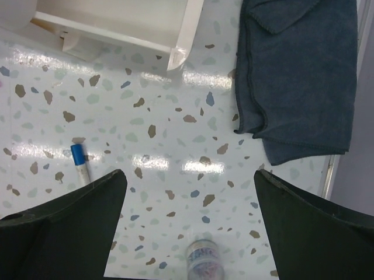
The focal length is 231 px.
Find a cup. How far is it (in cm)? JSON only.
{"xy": [203, 262], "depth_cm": 34.7}
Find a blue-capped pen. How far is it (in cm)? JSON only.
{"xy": [78, 160], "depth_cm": 34.9}
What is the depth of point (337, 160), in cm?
39.4
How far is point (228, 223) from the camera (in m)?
0.399
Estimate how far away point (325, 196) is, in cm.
40.4
